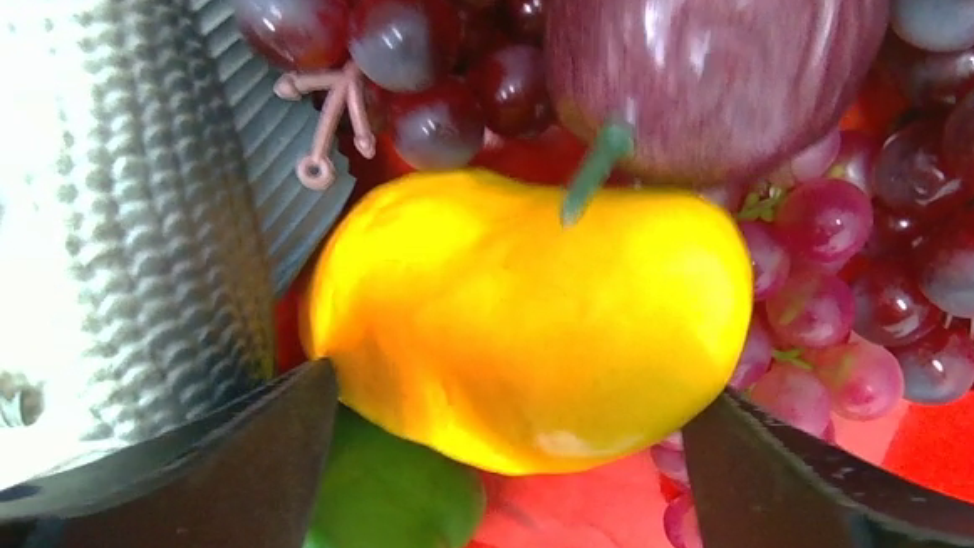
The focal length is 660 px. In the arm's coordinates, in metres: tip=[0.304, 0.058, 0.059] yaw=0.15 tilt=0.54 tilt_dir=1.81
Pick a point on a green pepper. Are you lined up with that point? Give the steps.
Green pepper: at (399, 508)
Where the gripper would land: (508, 380)
Gap right in the image ≈ -0.028 m
Gap up in the image ≈ -0.036 m
Image right, in the arm's axes = (cos(yaw), sin(yaw)) = (cos(0.15), sin(0.15)) = (0.989, 0.149)
Image up, in the arm's axes = (-sin(yaw), cos(yaw)) = (-0.149, 0.989)
Move = gap right × image right + gap up × image up = -0.028 × (0.989, 0.149) + (-0.036) × (-0.149, 0.989) = (-0.022, -0.040) m
Target = tip + move = (0.304, 0.058) + (-0.022, -0.040) = (0.282, 0.018) m
Length of the move = √((-0.022)² + (-0.040)²) = 0.046 m
Lined up (within 0.02 m)? 0.046 ≥ 0.02, so no
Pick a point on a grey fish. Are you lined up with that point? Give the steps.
Grey fish: at (158, 215)
Where the gripper would land: (508, 380)
Gap right in the image ≈ -0.060 m
Gap up in the image ≈ 0.042 m
Image right, in the arm's axes = (cos(yaw), sin(yaw)) = (cos(0.15), sin(0.15)) = (0.989, 0.149)
Image up, in the arm's axes = (-sin(yaw), cos(yaw)) = (-0.149, 0.989)
Move = gap right × image right + gap up × image up = -0.060 × (0.989, 0.149) + 0.042 × (-0.149, 0.989) = (-0.066, 0.033) m
Target = tip + move = (0.304, 0.058) + (-0.066, 0.033) = (0.238, 0.091) m
Length of the move = √((-0.066)² + 0.033²) = 0.074 m
Lined up (within 0.02 m)? 0.074 ≥ 0.02, so no
